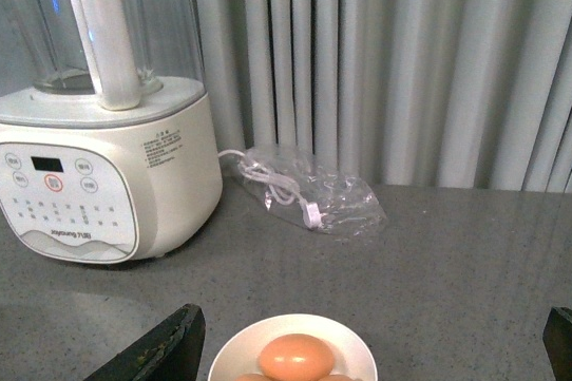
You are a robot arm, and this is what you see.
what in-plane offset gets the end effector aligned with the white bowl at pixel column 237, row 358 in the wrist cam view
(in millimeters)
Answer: Correction is 81 millimeters to the left and 178 millimeters down.
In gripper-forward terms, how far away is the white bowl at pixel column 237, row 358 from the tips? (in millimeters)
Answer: The white bowl at pixel column 237, row 358 is 148 millimeters ahead.
